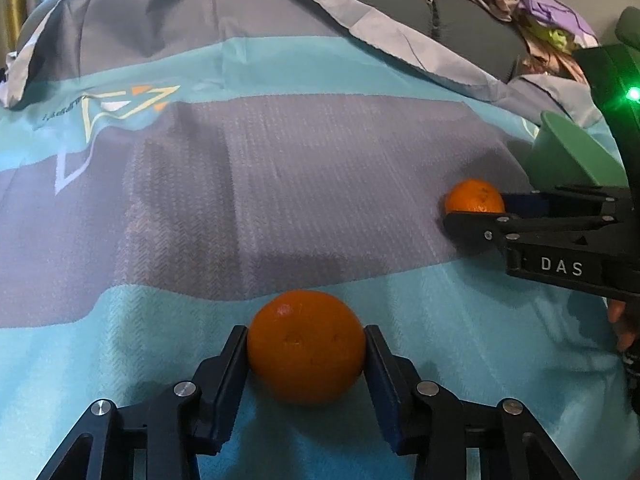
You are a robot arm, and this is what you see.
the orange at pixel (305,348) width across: 42mm
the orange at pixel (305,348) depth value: 93mm
